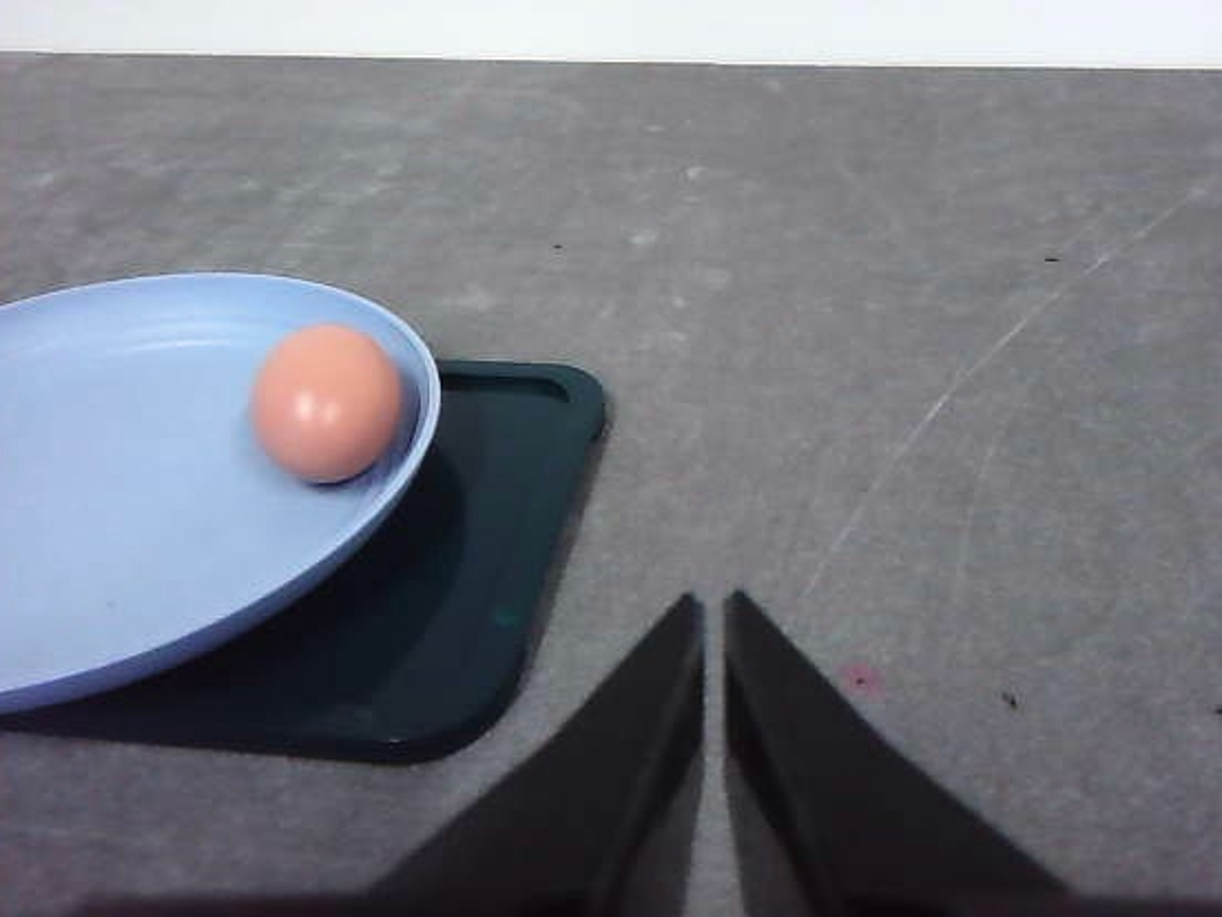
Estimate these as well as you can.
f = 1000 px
Is the egg at pixel [324, 408] thinner than 2.7 centimeters in width? Format: JSON
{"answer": false}
Please state how far the plate at pixel [147, 534] has to travel left/right, up/down and forward/back, in directions relative to the camera, to get to the egg at pixel [324, 408]. [cm] No need to be exact. Count right and down and forward as positive. Format: JSON
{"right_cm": 5, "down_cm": -4, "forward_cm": 0}
